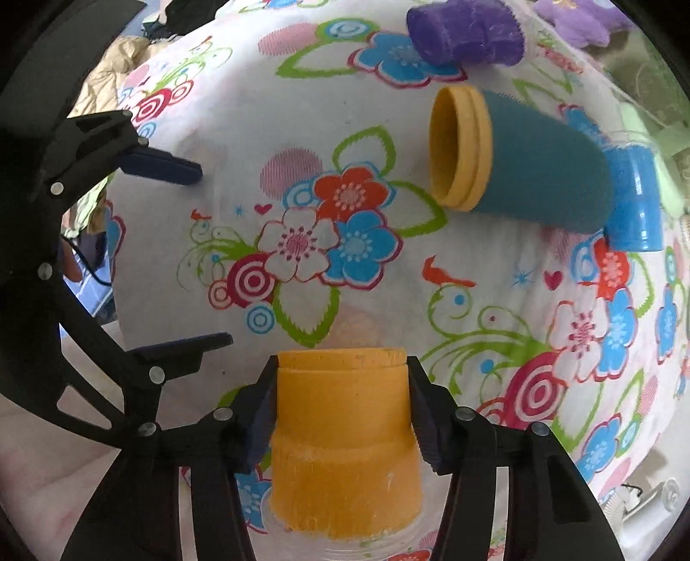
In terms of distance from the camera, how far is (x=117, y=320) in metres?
0.148

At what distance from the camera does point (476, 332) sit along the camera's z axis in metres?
0.132

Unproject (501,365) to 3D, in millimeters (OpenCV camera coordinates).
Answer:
(92, 41, 130)

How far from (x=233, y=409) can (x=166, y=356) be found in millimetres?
44

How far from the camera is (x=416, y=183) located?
0.137 m

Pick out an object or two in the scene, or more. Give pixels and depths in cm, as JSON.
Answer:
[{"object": "orange cup", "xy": [345, 439], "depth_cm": 7.9}, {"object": "flowered tablecloth", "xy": [388, 311], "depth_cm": 13.5}]

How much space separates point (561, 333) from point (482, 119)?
13.6cm

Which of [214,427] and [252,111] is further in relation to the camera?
[252,111]

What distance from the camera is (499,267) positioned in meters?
0.132

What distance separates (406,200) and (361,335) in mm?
77

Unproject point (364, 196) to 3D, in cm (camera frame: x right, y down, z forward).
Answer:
(1.2, -5.4, 13.8)

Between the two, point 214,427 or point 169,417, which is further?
point 169,417

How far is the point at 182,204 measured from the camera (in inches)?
5.77

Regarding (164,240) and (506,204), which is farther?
(164,240)

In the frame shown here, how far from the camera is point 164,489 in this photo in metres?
0.045

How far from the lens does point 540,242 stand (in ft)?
0.427

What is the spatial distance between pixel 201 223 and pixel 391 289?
12.1 cm

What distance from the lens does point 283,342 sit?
0.454 ft
